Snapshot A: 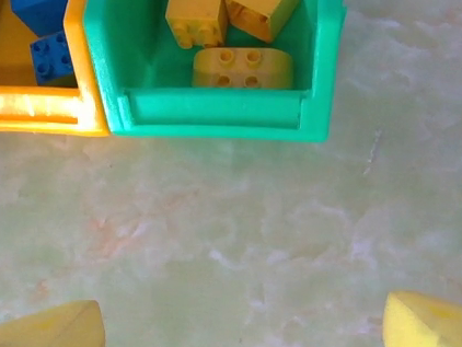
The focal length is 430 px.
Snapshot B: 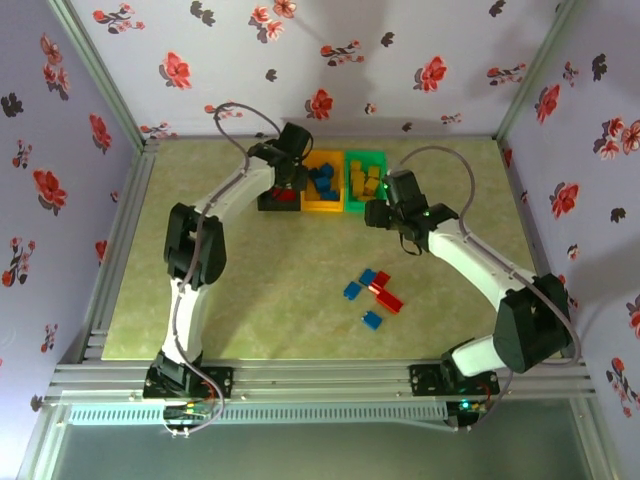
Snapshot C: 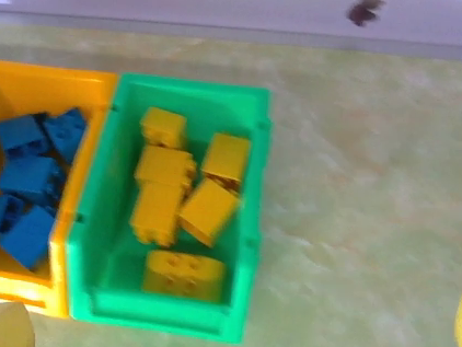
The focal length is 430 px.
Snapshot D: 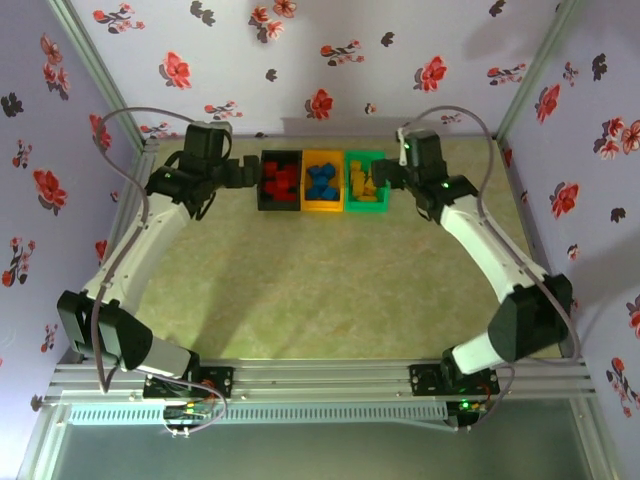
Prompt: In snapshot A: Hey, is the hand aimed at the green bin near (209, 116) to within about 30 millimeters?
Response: yes

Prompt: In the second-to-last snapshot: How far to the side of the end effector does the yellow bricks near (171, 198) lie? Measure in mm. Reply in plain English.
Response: To be in line with the yellow bricks near (171, 198), the fingertips should slide 51 millimeters to the left.

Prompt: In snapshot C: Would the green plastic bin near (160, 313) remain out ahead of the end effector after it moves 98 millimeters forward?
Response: yes

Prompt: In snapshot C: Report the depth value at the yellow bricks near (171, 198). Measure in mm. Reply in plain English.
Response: The depth of the yellow bricks near (171, 198) is 334 millimeters.

